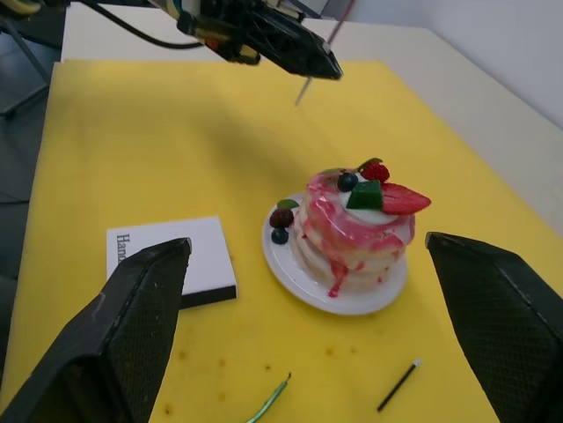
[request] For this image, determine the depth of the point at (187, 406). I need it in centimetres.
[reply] 19.8 cm
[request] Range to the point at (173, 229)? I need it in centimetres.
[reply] 25.9 cm
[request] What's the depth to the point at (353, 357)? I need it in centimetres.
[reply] 23.8 cm
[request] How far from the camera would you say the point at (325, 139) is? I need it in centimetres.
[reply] 40.2 cm
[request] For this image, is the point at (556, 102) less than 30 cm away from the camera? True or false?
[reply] false
